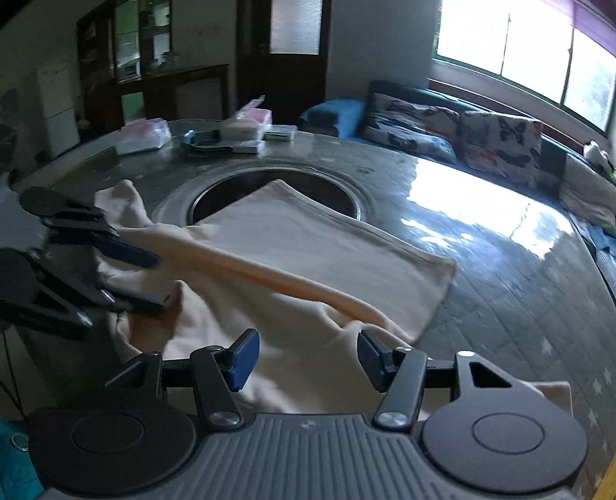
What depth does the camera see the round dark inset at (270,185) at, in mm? 412 mm
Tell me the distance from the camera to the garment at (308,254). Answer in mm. 313 mm
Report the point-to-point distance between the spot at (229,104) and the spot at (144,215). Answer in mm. 2482 mm
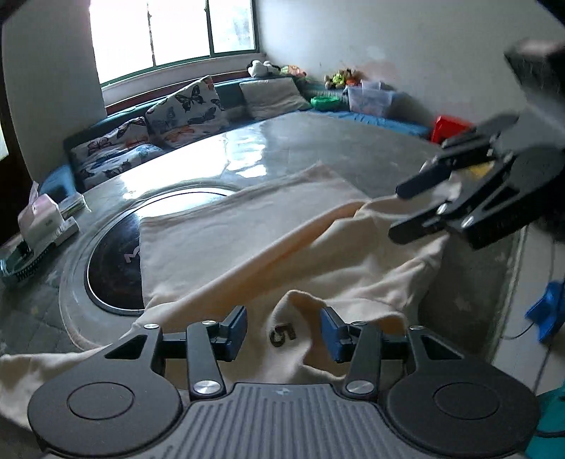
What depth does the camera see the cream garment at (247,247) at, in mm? 275 mm
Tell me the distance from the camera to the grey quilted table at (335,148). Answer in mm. 495 mm
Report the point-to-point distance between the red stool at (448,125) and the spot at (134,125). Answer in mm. 2229 mm
